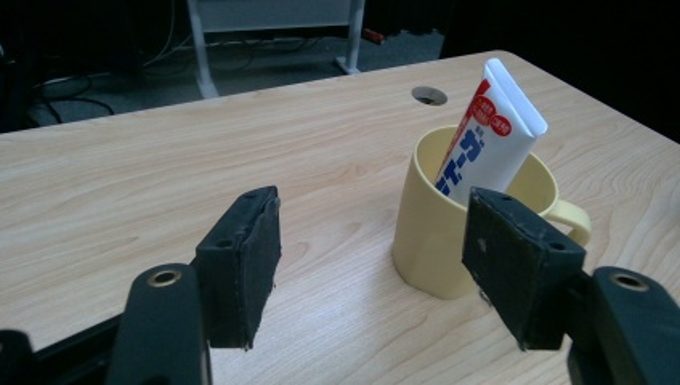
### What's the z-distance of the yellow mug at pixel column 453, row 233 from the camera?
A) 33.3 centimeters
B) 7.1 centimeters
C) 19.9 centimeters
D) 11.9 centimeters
C

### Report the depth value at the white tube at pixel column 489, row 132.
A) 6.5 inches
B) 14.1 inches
A

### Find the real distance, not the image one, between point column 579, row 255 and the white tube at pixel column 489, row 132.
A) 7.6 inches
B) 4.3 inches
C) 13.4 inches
B

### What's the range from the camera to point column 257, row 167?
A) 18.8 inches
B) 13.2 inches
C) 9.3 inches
B

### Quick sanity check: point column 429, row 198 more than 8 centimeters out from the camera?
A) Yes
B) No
A

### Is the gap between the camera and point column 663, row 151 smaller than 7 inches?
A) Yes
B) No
B

